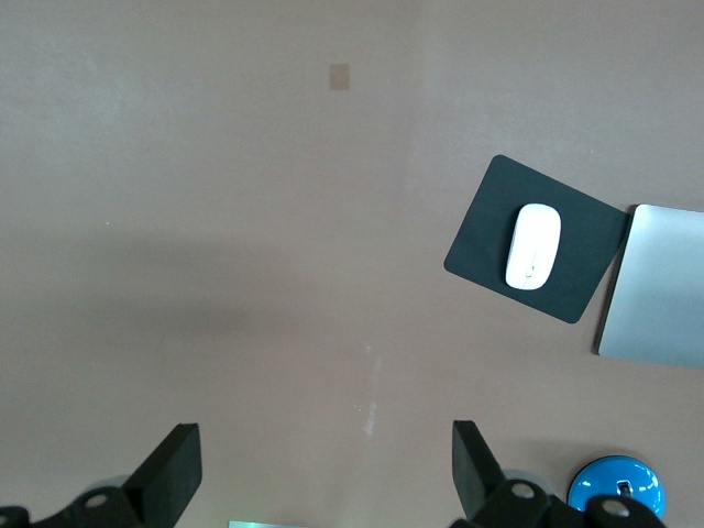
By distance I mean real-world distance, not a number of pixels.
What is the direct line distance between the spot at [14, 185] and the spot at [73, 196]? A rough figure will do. 3 in
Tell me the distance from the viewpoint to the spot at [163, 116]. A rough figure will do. 20 in
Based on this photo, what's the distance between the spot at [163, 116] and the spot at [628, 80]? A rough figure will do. 23 in
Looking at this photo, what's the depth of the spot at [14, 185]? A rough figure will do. 21 in
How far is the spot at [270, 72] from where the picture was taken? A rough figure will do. 20 in
